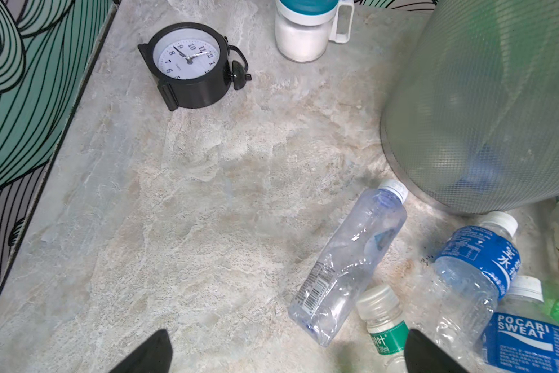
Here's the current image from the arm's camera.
If a flash went off at the camera, which object would its light reach first, the white jar at (304, 27) or the green label at (390, 340)?
Options: the green label | the white jar
Answer: the green label
To crop the green label at (390, 340) out of the photo while keeping the black alarm clock at (186, 53), which edge should you trim from: bottom or top?
Options: top | bottom
Answer: bottom
Would cropping away the right half of the photo leave the black alarm clock at (186, 53) in it?
Options: yes | no
Answer: yes
If I widen the canvas only on the side opposite where the black alarm clock at (186, 53) lies relative to the gripper, do I extend the left or right edge?
Options: right | left
Answer: right
In a copy of this image mirrored left-to-right, is the green label at (390, 340) to the left or right of the white jar at (304, 27)?
Options: right | left
Answer: left
If the white jar at (304, 27) and the green label at (390, 340) traded places in a tray, with the white jar at (304, 27) moving to where the green label at (390, 340) is, which way in the image would the white jar at (304, 27) move, right or left?
Options: left | right
Answer: right
